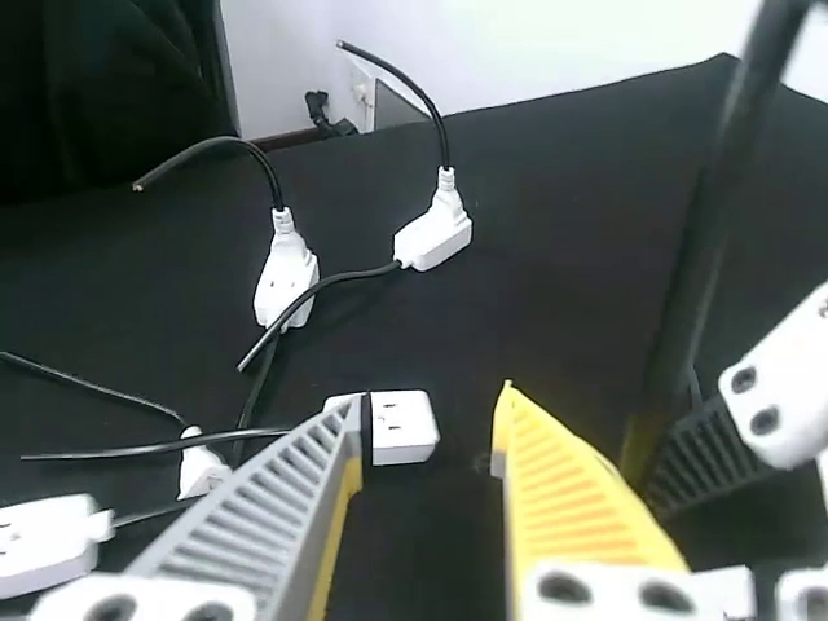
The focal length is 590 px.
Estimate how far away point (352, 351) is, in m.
0.329
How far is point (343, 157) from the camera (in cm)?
48.2
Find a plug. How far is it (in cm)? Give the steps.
Location: (432, 238)
Opposite edges: (424, 215), (467, 245)
Span in the image = √((467 - 424)² + (245 - 215)²) = 52 px
Actual span ≈ 3.6 cm
Depth = focal length · actual span / span in the image = 590 · 3.6 / 52 = 40.8 cm
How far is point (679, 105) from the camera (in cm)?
57.5
